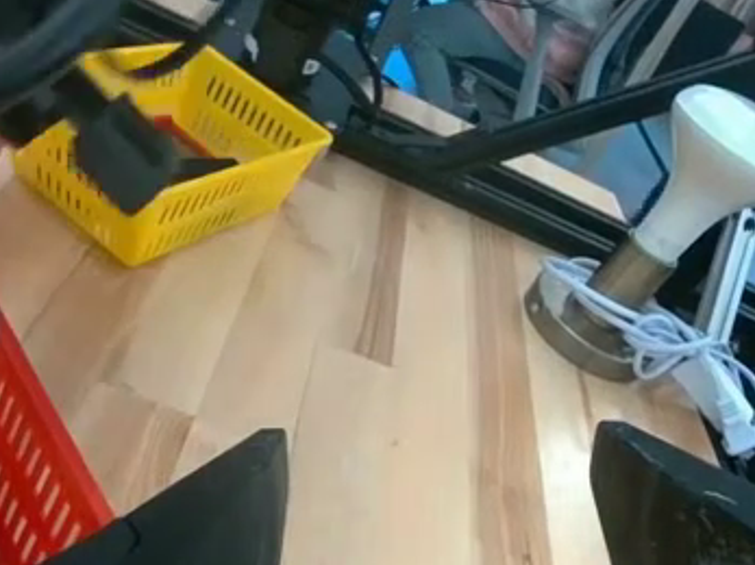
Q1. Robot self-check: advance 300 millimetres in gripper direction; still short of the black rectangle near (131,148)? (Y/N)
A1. N

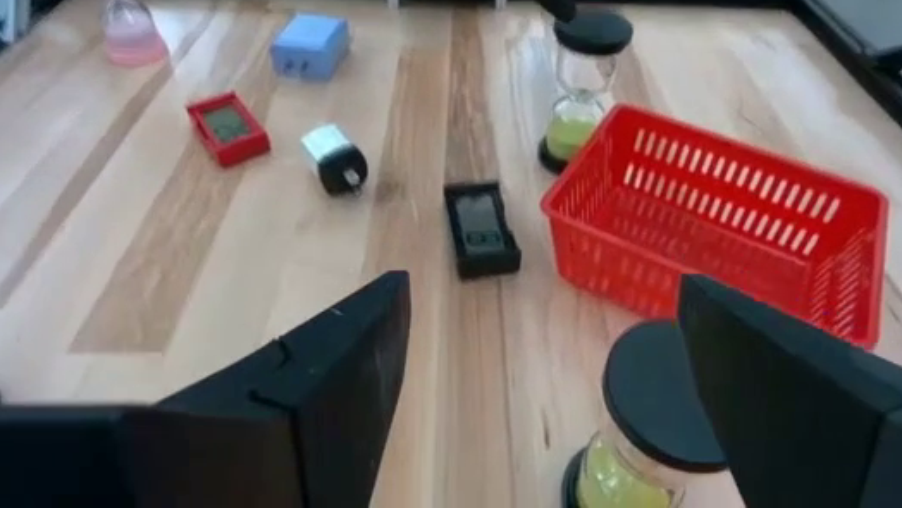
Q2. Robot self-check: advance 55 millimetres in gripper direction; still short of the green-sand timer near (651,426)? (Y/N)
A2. N

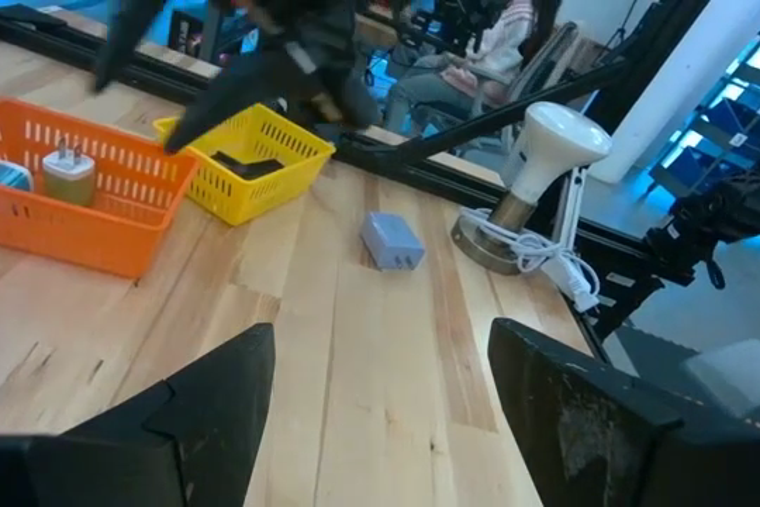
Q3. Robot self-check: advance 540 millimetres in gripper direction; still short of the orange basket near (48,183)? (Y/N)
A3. N

